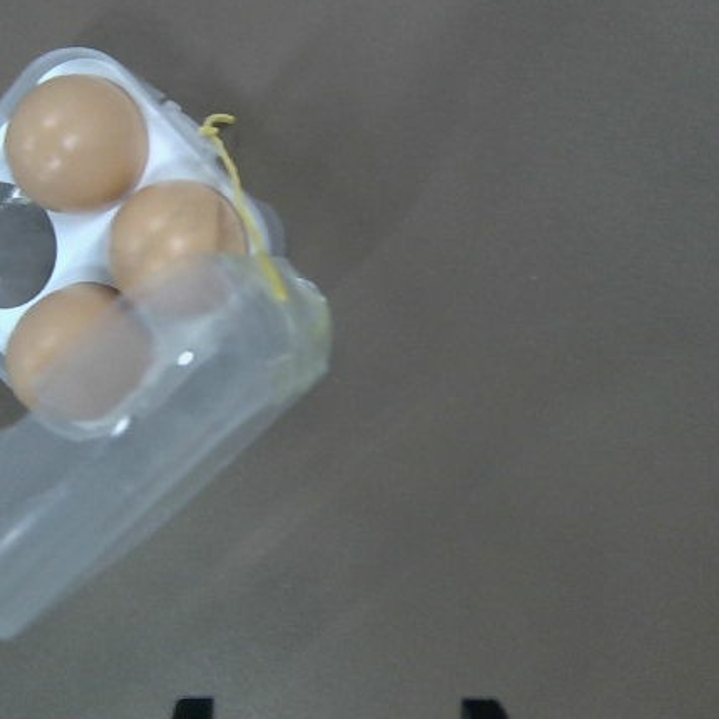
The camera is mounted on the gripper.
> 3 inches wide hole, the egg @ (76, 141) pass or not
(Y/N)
Y
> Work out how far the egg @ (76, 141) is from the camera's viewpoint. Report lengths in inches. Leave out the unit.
8.7
